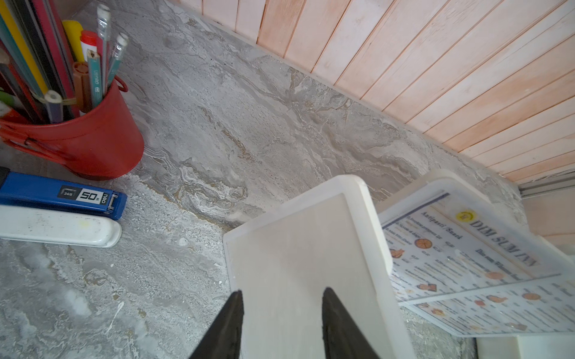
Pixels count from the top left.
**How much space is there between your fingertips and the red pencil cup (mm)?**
228 mm.

